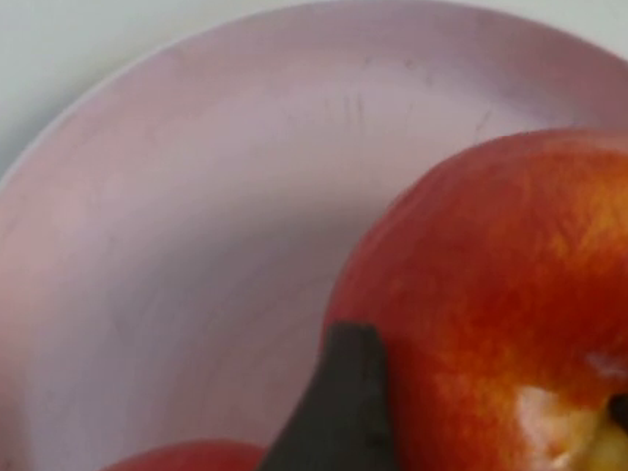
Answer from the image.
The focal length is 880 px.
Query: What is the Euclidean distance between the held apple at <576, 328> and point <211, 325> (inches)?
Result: The distance is about 4.3 inches.
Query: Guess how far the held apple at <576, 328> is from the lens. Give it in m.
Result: Roughly 0.107 metres.
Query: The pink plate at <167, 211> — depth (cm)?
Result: The camera is 19.9 centimetres from the pink plate at <167, 211>.
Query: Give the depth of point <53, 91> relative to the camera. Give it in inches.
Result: 8.1 inches, roughly.
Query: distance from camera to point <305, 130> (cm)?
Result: The camera is 19.4 centimetres from point <305, 130>.
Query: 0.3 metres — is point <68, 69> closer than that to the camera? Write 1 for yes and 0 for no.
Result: 1
